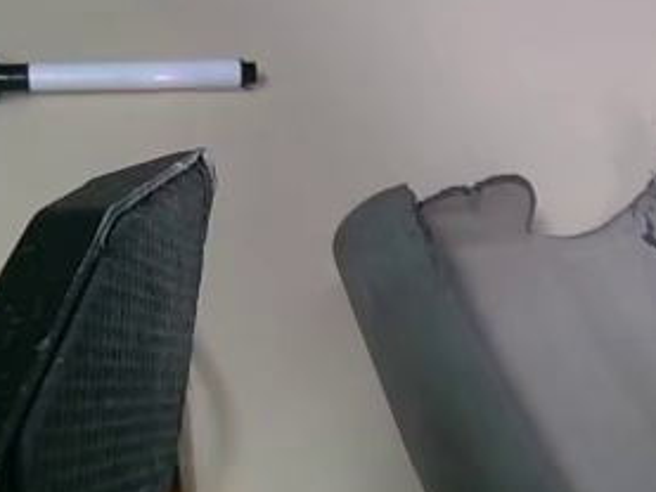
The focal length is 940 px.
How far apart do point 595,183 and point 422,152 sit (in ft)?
0.18

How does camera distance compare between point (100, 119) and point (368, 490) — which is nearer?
point (368, 490)

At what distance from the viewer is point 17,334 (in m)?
0.07

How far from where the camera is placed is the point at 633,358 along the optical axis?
24.0cm

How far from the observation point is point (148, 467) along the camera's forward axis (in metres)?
0.08

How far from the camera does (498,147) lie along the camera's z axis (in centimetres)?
29.8

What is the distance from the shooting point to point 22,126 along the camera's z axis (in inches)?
11.67

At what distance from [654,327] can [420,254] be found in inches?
2.73

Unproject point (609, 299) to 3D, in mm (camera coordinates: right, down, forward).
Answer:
(77, 14, 251)

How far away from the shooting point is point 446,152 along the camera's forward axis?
29.5 cm

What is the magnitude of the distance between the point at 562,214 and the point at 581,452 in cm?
8.1

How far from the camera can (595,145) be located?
0.987ft

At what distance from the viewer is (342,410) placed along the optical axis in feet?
0.74

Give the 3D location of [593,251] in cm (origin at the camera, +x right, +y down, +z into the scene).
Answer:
(7.5, 0.2, 26.1)

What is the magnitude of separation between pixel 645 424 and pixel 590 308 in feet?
0.12

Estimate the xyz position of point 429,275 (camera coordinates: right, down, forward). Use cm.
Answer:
(2.5, 0.7, 22.5)

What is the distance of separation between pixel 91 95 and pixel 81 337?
0.833ft

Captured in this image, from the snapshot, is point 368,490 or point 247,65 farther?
point 247,65

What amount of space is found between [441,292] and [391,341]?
0.02 m

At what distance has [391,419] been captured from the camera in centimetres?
22.5
